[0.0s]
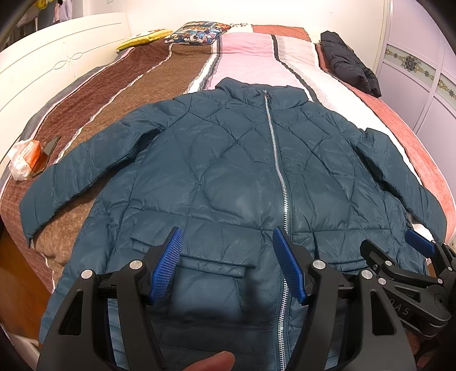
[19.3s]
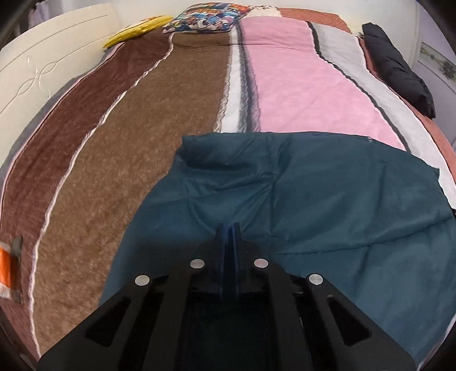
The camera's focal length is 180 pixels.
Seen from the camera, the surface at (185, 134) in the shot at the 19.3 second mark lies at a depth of 25 centimetres.
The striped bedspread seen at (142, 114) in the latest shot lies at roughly 30 centimetres from the camera.
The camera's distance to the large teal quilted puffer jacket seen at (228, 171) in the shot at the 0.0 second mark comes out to 24 centimetres.
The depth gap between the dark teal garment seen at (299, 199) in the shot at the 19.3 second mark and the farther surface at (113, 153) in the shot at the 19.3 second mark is 10 centimetres.
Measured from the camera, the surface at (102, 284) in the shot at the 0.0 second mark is 6 centimetres away.
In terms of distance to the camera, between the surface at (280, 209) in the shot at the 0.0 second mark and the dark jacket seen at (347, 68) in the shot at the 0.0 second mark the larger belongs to the dark jacket seen at (347, 68) in the shot at the 0.0 second mark.
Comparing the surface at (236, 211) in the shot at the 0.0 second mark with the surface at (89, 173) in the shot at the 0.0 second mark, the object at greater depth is the surface at (89, 173) in the shot at the 0.0 second mark.
